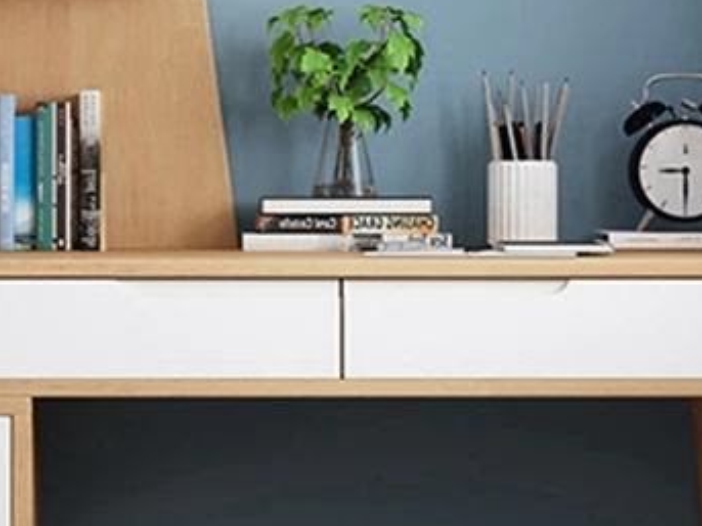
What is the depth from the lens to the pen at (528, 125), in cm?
291.2
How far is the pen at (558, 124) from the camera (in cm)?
283.1
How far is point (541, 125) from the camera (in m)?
2.838
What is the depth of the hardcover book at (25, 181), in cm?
274.4
